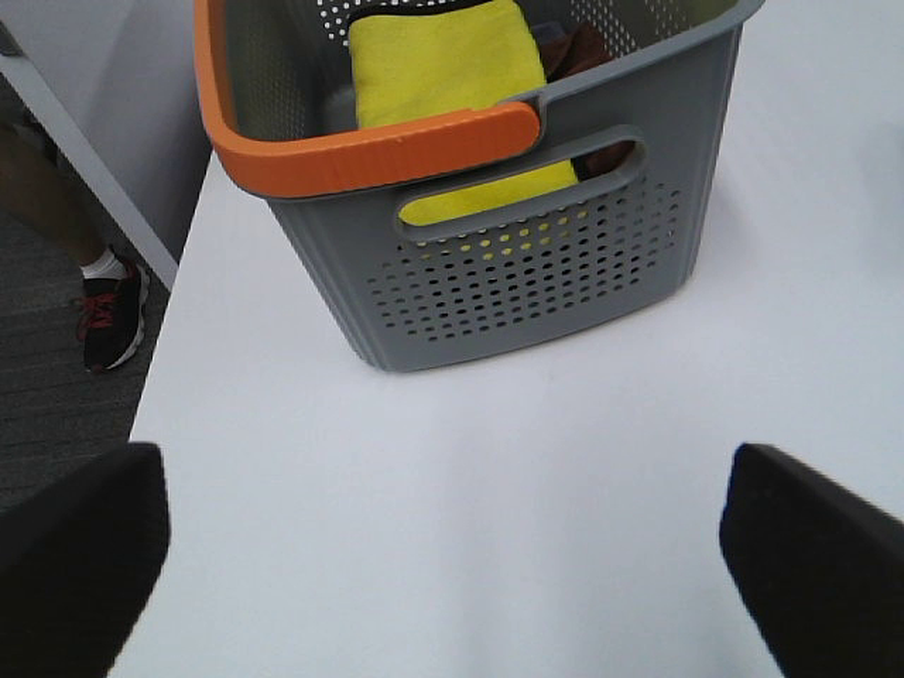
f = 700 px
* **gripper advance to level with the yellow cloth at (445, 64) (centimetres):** 42.7
